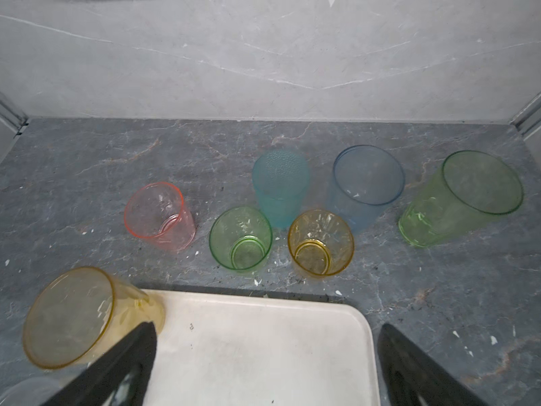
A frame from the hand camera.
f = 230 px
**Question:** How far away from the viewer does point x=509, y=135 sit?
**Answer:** ~0.466 m

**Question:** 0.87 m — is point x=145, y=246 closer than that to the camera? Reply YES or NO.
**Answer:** YES

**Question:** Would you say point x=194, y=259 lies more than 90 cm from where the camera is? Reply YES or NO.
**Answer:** NO

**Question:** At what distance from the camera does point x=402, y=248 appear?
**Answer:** ~0.373 m

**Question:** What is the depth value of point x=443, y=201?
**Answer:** ~0.272 m

